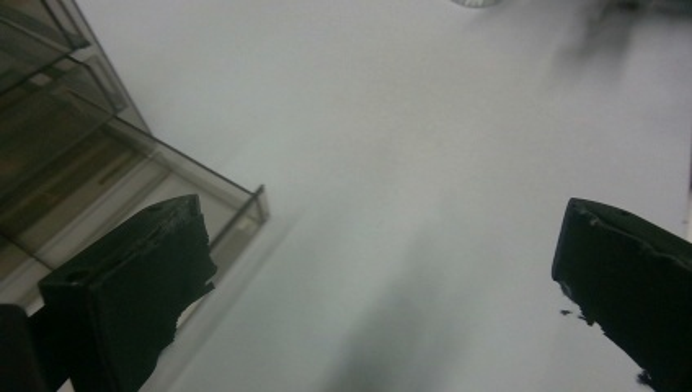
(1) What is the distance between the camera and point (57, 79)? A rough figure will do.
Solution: ~15 cm
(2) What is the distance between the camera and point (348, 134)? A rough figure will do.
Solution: ~23 cm
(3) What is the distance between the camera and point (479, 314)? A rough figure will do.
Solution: ~17 cm
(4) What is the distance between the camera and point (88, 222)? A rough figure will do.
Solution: ~18 cm
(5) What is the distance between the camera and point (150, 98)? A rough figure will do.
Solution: ~24 cm
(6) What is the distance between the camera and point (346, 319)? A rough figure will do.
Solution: ~16 cm
